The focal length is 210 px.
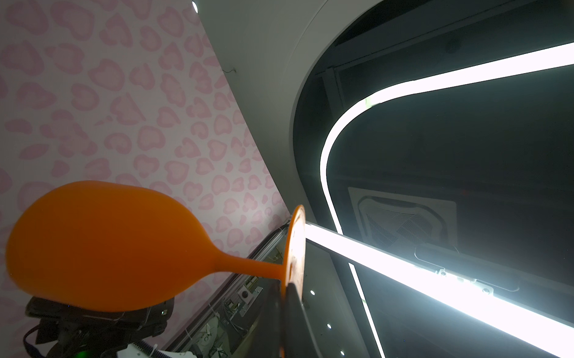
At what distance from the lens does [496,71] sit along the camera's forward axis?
1067mm

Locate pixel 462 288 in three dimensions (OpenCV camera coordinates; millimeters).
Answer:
(404, 237, 491)

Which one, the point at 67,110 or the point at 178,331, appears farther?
the point at 178,331

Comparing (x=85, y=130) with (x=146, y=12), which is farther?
(x=146, y=12)

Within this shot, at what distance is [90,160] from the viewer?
0.505m

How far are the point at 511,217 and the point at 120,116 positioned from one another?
229.2 centimetres

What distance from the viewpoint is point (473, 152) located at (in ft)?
5.192

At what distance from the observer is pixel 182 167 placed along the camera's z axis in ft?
2.144

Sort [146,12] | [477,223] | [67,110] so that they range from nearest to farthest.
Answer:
[67,110] < [146,12] < [477,223]

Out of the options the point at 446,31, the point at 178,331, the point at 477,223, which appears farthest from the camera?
the point at 477,223

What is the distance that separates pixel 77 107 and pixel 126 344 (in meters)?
0.514

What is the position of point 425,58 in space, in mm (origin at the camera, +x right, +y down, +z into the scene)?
(1141, -928, 1727)

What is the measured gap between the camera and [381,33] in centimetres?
167.4

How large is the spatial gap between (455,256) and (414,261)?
0.410 ft

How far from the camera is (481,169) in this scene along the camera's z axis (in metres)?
1.582

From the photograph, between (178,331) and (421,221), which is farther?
(421,221)

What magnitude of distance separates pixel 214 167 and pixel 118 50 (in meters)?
0.389

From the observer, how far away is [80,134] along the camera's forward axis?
488 mm

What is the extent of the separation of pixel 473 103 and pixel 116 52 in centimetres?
198.8

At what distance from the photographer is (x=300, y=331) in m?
0.065

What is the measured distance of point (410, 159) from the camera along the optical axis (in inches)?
76.10

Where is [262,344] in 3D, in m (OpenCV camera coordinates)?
(-0.007, 0.046, 0.061)

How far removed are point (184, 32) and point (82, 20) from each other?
0.768 feet
